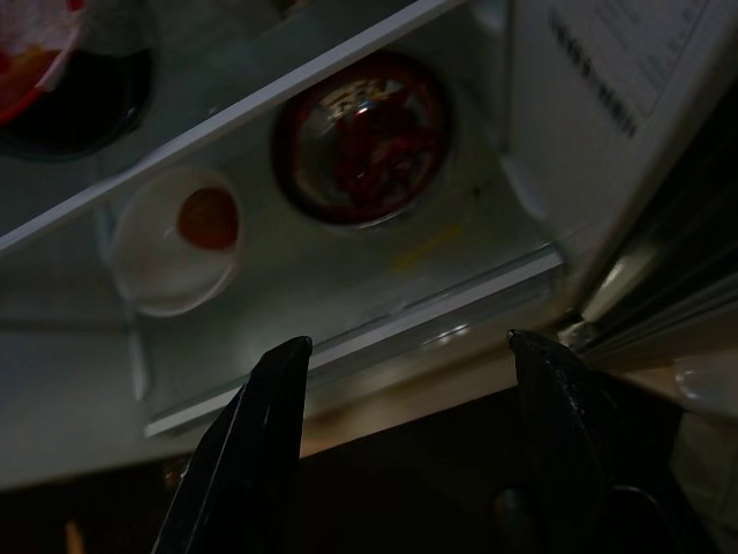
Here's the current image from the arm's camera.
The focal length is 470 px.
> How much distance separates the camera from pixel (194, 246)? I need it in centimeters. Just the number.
45.9
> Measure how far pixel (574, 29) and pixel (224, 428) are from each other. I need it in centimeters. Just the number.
18.0
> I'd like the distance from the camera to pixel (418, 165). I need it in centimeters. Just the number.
40.8
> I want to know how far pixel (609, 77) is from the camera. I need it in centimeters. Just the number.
16.4
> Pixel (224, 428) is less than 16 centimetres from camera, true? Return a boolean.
True
